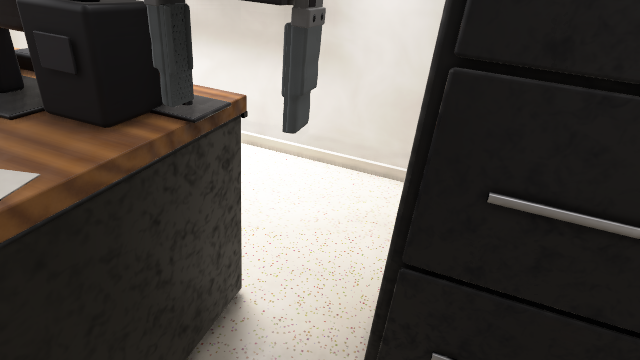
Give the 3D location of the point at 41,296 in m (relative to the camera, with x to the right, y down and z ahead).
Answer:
(-0.454, 0.190, 0.623)

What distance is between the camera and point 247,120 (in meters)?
2.716

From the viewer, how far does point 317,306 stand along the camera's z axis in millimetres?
1410

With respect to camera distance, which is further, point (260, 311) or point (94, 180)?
point (260, 311)

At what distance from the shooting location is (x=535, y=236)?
73.5 centimetres

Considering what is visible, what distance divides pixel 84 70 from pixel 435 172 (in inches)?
28.03

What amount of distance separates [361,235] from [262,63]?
135.0 centimetres

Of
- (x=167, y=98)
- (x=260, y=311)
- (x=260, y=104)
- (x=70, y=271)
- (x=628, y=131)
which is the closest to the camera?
(x=167, y=98)

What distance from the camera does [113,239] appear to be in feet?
2.442

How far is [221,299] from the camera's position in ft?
4.187

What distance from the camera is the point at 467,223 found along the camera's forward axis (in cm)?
77.1

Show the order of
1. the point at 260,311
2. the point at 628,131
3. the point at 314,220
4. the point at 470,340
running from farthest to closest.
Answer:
the point at 314,220, the point at 260,311, the point at 470,340, the point at 628,131

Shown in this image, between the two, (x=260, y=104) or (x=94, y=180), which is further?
(x=260, y=104)

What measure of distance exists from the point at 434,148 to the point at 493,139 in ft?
0.339

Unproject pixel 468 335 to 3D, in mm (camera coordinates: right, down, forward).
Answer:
(346, 362, 889)

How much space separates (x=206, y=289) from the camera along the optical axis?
1158mm

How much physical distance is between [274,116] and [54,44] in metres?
1.916

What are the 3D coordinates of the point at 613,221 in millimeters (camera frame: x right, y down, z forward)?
(511, 72, 665)

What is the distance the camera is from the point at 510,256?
770 millimetres

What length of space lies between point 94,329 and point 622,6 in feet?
3.459

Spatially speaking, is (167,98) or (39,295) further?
(39,295)

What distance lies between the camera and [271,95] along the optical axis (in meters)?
2.567

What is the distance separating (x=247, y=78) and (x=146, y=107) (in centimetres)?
177.4
